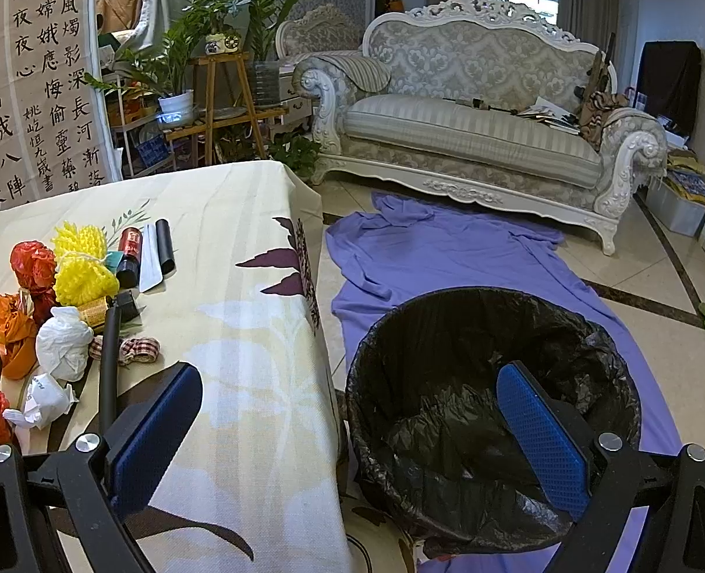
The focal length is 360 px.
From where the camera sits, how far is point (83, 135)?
2.974 ft

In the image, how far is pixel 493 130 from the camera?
138.2 centimetres

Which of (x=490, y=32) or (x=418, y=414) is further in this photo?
(x=490, y=32)

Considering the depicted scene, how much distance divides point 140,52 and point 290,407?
1.59m

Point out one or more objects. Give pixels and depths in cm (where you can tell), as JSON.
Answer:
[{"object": "bin", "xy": [495, 414]}, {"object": "sofa", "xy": [471, 129], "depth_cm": 140.9}, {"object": "purple cloth", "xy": [436, 251], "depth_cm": 138.8}, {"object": "red can", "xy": [131, 247], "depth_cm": 27.1}]

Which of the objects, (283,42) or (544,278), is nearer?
(544,278)

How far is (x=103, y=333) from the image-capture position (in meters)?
0.21

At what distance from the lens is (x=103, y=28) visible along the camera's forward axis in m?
1.45

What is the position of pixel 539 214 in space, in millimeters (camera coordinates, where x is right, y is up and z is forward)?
(871, 325, 1491)

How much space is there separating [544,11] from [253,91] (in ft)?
16.99

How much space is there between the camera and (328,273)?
1286 mm

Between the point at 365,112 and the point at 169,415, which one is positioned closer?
the point at 169,415

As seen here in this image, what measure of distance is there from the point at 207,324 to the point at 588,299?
137.5 cm

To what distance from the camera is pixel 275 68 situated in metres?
1.33

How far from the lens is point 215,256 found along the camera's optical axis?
0.29 m

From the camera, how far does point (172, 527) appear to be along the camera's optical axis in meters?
0.12

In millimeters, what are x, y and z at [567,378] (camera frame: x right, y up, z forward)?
(232, -103, 332)

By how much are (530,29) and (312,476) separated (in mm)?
2443
